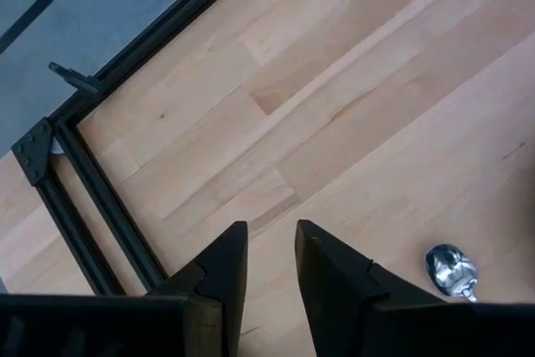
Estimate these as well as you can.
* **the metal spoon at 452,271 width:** 5.1 centimetres.
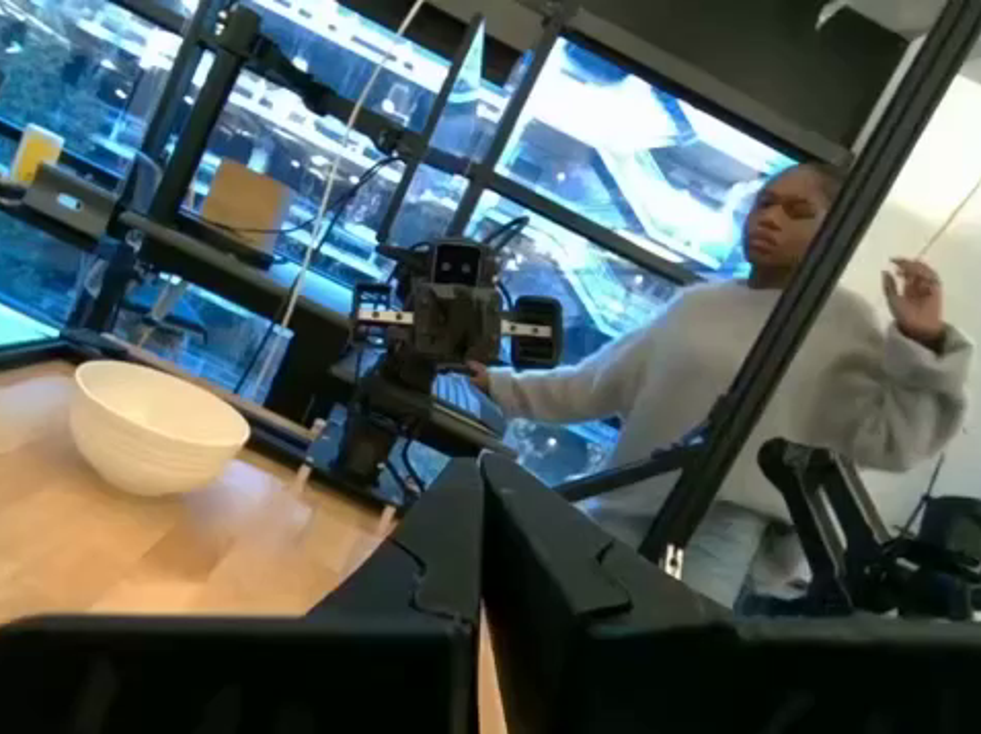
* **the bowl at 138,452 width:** 13.1 centimetres.
